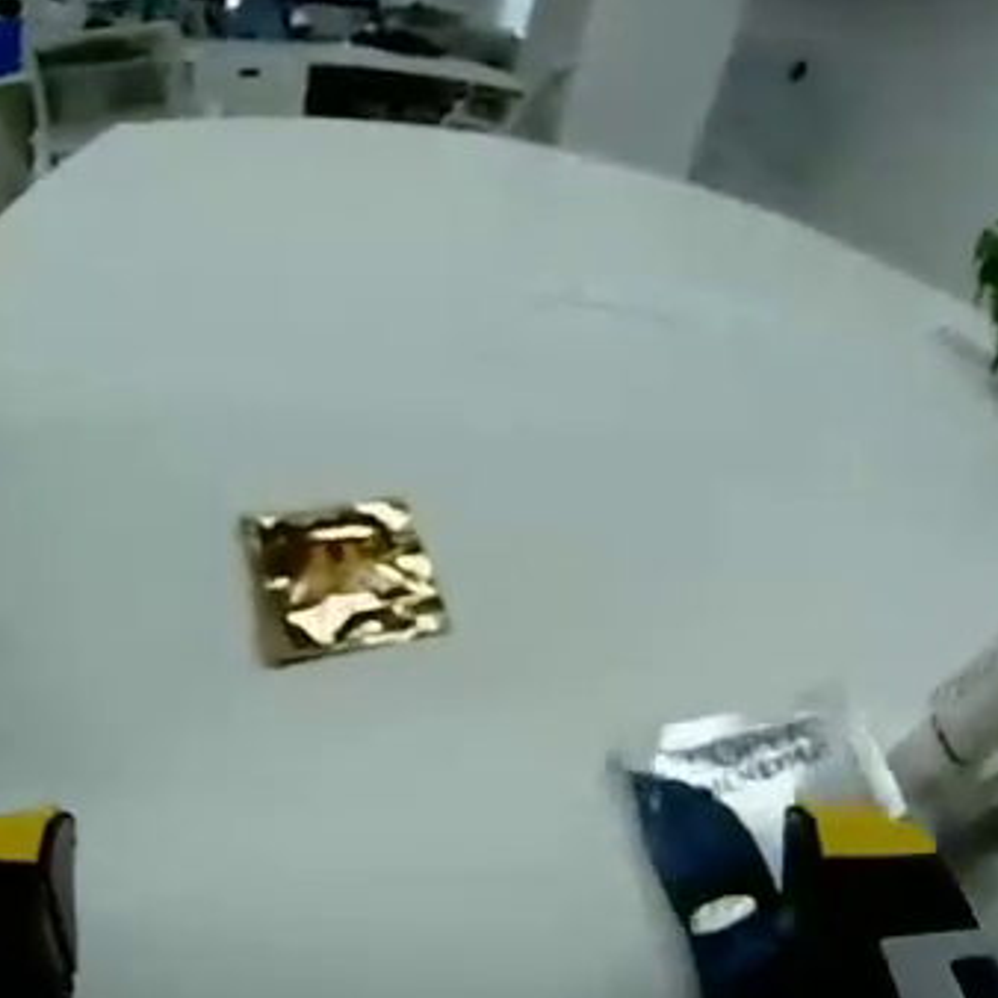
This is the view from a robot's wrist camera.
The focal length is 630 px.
> Suppose a gust pushed the tube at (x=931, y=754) rightward in the camera's view. Would that bring it nearer to the gold sachet at (x=341, y=577) side to side?
(1) yes
(2) no
(2) no
> If y grows downward from the top of the photo, does the gold sachet at (x=341, y=577) have a bigger y than the tube?
(1) yes
(2) no
(2) no
> Choose true or false: the gold sachet at (x=341, y=577) is to the right of the tube.
(1) false
(2) true
(1) false
